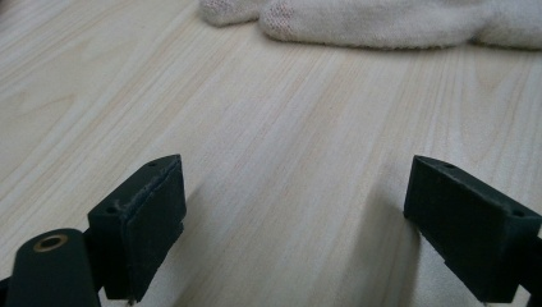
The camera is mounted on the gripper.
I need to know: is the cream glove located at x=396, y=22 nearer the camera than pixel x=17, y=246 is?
no

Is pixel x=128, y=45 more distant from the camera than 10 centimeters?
yes

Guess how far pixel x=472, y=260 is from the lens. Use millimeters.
Looks like 67 millimeters.

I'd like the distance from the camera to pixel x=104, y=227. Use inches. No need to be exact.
Roughly 2 inches.

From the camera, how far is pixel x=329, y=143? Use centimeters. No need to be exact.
12 centimeters or so.

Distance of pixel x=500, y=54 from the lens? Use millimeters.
141 millimeters from the camera.

